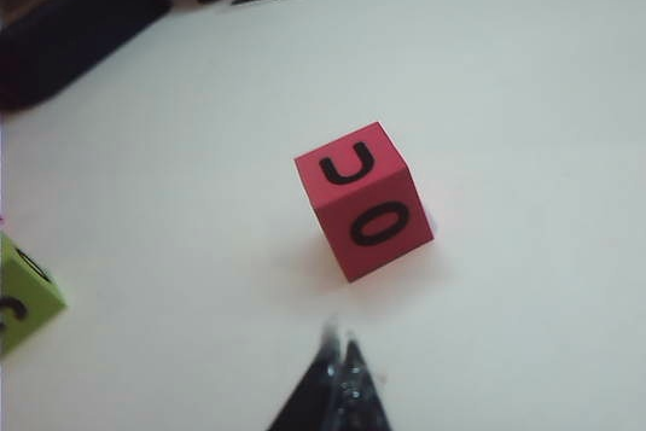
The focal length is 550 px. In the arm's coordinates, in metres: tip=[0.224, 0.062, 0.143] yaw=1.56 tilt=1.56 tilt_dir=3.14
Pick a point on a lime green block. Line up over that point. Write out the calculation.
Lime green block: at (25, 292)
Going straight down, the gripper lands: below the picture
Error right in the picture ≈ -0.263 m
Error up in the picture ≈ 0.166 m
Picture right, in the arm's axes = (cos(yaw), sin(yaw)) = (cos(1.56), sin(1.56)) = (0.011, 1.000)
Picture up, in the arm's axes = (-sin(yaw), cos(yaw)) = (-1.000, 0.011)
Move = error right · picture right + error up · picture up = -0.263 · (0.011, 1.000) + 0.166 · (-1.000, 0.011) = (-0.169, -0.261) m
Goal = tip + move = (0.224, 0.062) + (-0.169, -0.261) = (0.055, -0.199) m
Distance to move = √((-0.169)² + (-0.261)²) = 0.311 m
Lined up before moving (within 0.02 m)? 0.311 ≥ 0.02, so no
